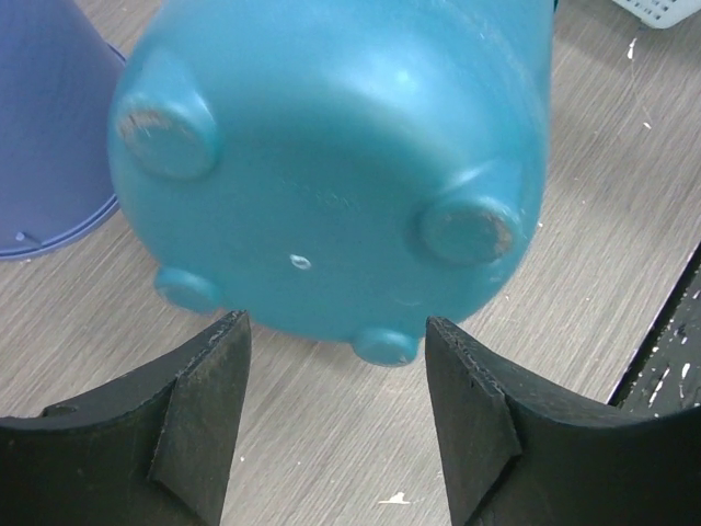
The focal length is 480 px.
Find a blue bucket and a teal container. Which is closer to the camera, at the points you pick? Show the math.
Blue bucket: at (0, 70), depth: about 28.0 cm
Teal container: at (329, 125), depth: about 15.3 cm
Comparison: 15.3 < 28.0
Closer: teal container
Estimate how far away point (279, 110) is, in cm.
15.3
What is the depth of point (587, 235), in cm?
43.3
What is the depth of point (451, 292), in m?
0.201
